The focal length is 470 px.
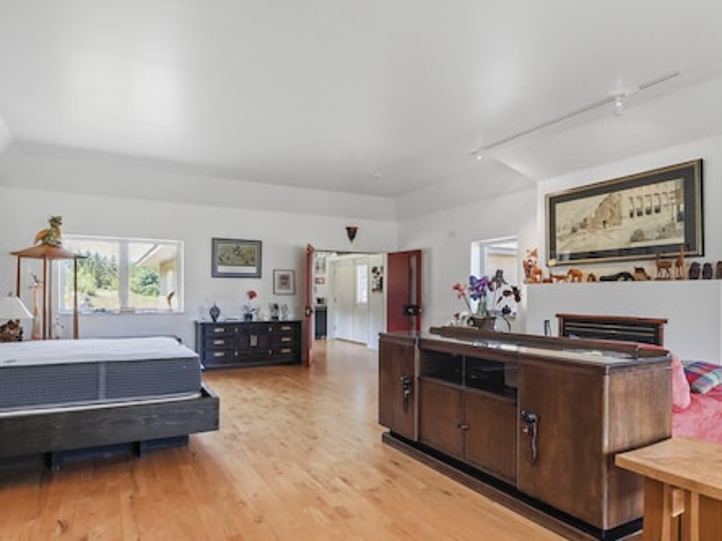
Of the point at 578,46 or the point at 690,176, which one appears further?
the point at 690,176

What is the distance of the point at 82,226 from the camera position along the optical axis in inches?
249

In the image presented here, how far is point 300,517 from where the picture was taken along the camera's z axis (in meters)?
2.38

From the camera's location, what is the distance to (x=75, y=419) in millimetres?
2791

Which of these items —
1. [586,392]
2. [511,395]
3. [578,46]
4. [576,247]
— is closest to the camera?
[586,392]

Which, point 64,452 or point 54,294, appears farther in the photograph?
point 54,294

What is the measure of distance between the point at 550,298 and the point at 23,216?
22.1 feet

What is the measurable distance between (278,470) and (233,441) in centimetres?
72

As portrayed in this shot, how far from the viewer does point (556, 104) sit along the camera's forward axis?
449 cm

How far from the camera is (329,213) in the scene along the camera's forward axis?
8302mm

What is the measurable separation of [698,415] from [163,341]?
388cm

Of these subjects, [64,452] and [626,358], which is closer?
[626,358]

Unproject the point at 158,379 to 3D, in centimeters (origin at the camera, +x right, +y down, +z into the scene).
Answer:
(-144, 77, 318)

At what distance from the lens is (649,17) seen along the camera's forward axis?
10.2ft

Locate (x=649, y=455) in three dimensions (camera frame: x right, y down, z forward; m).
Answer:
(1.23, 0.81, 2.13)

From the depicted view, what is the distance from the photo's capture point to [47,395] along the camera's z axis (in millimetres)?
2825

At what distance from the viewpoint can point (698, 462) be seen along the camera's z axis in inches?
81.8

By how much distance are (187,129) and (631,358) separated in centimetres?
437

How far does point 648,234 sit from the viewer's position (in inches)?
201

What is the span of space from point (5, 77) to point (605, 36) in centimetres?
439

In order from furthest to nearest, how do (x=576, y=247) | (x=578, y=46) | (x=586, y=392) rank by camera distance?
(x=576, y=247) → (x=578, y=46) → (x=586, y=392)

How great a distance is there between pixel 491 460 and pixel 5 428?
2873 millimetres

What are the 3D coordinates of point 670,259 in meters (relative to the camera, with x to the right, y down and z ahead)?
(2.94, -0.09, 4.86)
